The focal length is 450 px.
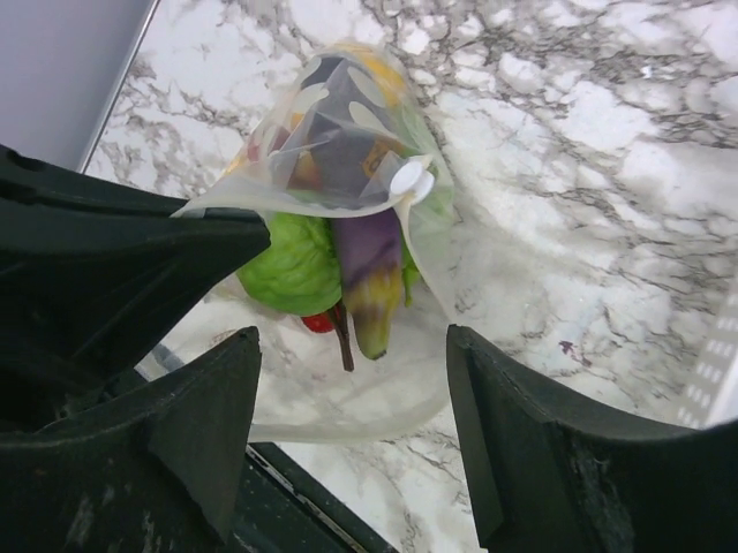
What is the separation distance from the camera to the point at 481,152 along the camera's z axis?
0.344 meters

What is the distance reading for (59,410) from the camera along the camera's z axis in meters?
0.145

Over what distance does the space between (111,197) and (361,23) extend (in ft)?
1.065

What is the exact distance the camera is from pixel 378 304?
20.7 centimetres

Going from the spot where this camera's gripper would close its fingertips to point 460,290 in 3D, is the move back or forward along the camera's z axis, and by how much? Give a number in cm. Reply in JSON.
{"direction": "forward", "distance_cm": 19.7}

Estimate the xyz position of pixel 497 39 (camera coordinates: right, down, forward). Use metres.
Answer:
(0.096, -0.184, 0.343)

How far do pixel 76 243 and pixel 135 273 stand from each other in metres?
0.026

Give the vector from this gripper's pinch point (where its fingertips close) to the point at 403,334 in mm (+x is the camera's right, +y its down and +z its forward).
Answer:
(30, 24, 213)

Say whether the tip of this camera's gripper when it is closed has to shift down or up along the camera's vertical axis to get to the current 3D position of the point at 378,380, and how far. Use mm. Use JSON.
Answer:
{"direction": "down", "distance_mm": 63}

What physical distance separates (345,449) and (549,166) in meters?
0.275

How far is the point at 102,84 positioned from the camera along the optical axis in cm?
52.3

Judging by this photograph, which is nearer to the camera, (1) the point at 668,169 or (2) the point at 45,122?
(1) the point at 668,169

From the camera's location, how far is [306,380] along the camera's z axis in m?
0.393

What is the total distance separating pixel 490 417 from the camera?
0.098 meters

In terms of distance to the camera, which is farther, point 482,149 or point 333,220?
point 482,149

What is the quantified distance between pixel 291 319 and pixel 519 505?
33.5cm

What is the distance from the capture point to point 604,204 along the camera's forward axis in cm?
31.2

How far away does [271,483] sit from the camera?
40.3 cm

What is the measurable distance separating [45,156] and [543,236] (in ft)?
1.797

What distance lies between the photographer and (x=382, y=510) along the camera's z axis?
363 mm

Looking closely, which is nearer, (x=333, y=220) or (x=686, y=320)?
(x=333, y=220)

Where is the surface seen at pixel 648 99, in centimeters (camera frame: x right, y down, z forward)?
(18.8, -12.3, 30.4)

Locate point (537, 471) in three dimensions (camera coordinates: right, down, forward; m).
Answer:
(0.026, 0.030, 0.070)

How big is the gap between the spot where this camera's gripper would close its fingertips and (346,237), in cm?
8.0

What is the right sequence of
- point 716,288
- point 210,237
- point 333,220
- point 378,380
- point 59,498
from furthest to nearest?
point 378,380 → point 716,288 → point 333,220 → point 210,237 → point 59,498

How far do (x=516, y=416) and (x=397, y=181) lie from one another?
0.388 ft

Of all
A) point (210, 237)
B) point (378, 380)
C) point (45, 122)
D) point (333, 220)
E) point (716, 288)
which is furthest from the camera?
point (45, 122)
